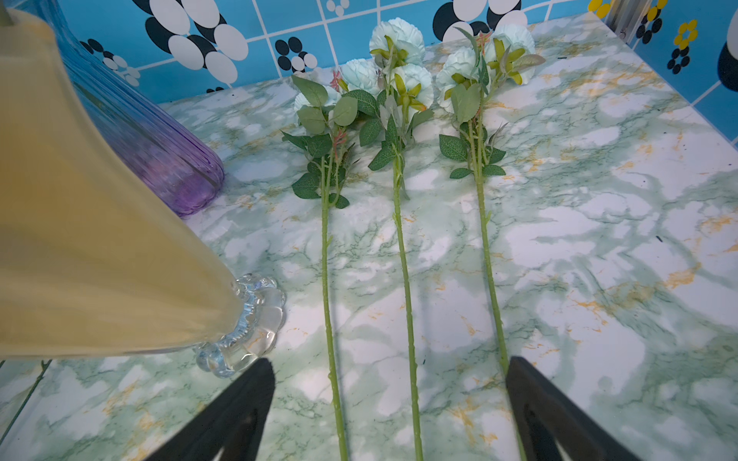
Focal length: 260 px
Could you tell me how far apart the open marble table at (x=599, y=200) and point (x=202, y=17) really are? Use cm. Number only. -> 64.3
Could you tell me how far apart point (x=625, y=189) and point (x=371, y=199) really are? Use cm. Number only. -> 27.1
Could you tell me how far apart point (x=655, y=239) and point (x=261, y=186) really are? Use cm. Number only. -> 44.4
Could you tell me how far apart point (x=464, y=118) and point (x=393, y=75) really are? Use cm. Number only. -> 11.5
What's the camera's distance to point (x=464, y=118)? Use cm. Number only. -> 31.6
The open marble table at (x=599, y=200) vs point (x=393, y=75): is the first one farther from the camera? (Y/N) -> N
